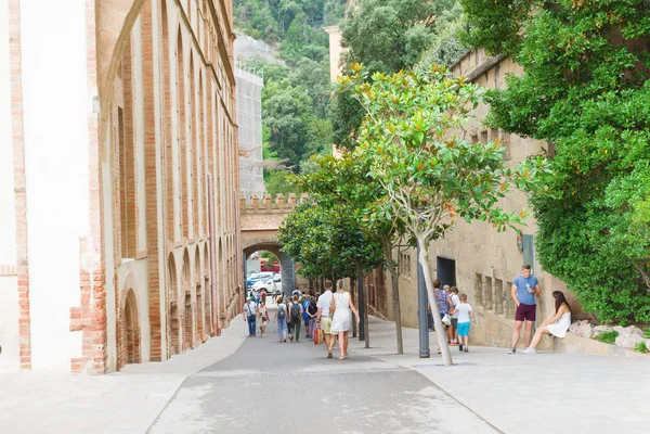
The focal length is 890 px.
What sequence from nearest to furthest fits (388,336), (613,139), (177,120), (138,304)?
(613,139), (138,304), (177,120), (388,336)

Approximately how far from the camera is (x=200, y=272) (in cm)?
3022

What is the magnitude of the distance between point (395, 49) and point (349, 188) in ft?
70.7

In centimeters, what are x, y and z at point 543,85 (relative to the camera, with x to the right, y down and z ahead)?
(362, -218, 1470)

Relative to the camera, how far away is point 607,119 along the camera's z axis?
13984 mm

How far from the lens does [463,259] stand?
24547 millimetres

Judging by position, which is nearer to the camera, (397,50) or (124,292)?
(124,292)

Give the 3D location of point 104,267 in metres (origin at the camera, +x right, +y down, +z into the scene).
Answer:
(-3.34, 0.76, 13.42)

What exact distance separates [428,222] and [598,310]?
10.5ft

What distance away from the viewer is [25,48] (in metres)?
13.3

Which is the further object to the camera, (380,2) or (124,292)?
(380,2)

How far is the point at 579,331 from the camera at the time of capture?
15469 millimetres

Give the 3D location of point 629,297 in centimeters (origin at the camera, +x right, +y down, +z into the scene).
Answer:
(504, 133, 1463)

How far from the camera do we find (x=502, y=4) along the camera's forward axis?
16.6 m

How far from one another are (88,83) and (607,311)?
9.06 m

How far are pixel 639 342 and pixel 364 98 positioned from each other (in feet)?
19.6

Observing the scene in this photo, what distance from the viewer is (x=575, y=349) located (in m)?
15.3

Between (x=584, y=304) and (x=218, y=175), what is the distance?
2698cm

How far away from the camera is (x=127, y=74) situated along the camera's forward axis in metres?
17.4

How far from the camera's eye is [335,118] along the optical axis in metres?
41.1

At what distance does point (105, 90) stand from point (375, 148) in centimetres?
430

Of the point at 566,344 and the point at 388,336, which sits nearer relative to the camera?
the point at 566,344

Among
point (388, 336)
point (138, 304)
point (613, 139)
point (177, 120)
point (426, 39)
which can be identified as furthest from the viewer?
point (426, 39)
